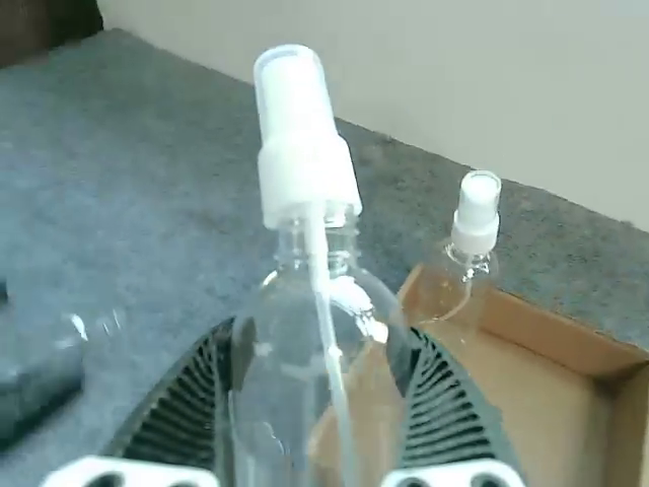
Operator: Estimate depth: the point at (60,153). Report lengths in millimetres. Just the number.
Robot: 447
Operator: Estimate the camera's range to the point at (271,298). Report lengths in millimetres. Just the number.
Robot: 100
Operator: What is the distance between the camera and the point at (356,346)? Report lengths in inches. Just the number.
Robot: 3.7
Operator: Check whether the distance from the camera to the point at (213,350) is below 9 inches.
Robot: yes
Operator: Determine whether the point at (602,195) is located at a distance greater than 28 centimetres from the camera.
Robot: yes
